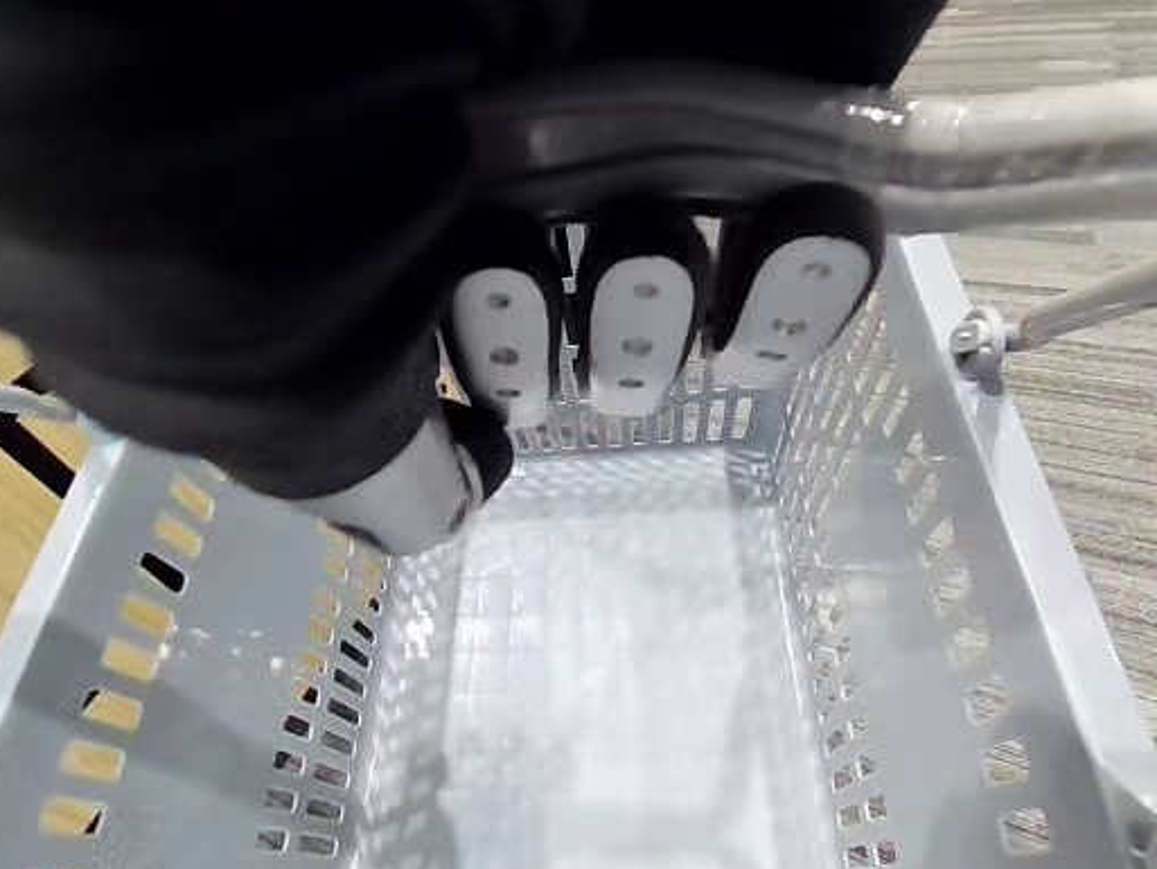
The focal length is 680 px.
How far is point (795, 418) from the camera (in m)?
0.347
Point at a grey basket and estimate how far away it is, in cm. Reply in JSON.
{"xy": [758, 678], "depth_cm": 33.1}
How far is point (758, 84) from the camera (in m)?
0.067
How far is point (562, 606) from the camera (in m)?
0.373
